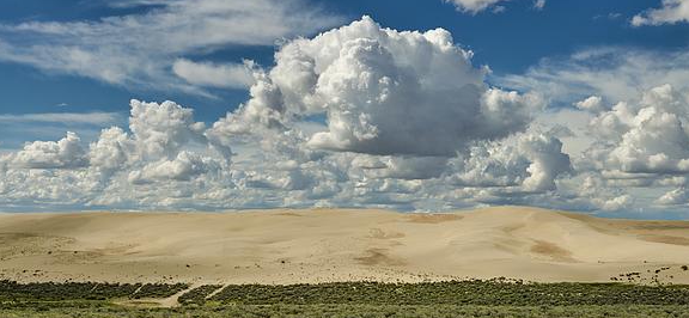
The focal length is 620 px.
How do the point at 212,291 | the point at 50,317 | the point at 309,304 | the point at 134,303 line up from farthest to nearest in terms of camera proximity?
the point at 212,291 → the point at 134,303 → the point at 309,304 → the point at 50,317

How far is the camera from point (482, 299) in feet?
170

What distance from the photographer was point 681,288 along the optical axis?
58.9m

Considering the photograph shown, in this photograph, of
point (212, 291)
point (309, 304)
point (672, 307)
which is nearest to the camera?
point (672, 307)

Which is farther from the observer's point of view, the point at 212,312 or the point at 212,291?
the point at 212,291

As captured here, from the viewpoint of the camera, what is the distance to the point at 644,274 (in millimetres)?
71888

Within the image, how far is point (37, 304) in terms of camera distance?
53097 mm

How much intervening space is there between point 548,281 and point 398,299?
24684 millimetres

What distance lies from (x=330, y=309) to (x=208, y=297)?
95.1ft

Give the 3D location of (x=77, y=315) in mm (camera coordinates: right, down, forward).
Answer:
(-13824, 8140, 32742)

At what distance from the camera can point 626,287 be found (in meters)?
61.6

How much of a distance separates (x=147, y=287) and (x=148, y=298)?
10073 mm

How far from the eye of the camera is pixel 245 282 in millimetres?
78256

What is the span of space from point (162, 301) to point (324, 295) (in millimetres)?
16134

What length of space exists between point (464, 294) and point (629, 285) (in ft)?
66.5

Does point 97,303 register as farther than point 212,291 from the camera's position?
No

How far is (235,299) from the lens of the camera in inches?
2334

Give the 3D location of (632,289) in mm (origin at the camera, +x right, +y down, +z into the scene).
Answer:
(28332, 12915, 58967)

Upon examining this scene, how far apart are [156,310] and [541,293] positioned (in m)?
34.8

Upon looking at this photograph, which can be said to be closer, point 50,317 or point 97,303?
point 50,317

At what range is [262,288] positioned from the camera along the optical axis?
70521 mm

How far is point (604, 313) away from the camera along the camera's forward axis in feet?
111

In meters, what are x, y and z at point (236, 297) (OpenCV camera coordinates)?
(-10.73, 13.85, 62.09)
